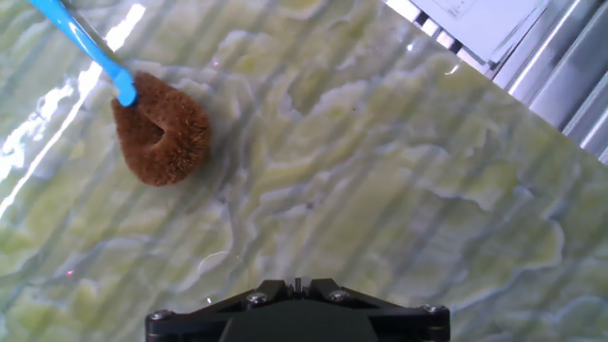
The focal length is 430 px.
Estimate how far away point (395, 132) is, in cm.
39.2
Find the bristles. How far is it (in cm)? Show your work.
Position in the image: (162, 133)
Opposite edges: (127, 165), (189, 96)
Size in the image = sqrt((189 - 127)**2 + (165 - 96)**2) = 93 px
Physical size ~ 7.7 cm
Depth = focal length * physical size / size in the image = 430 * 7.7 / 93 = 35.6 cm
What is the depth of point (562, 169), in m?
0.39
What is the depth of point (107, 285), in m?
0.41
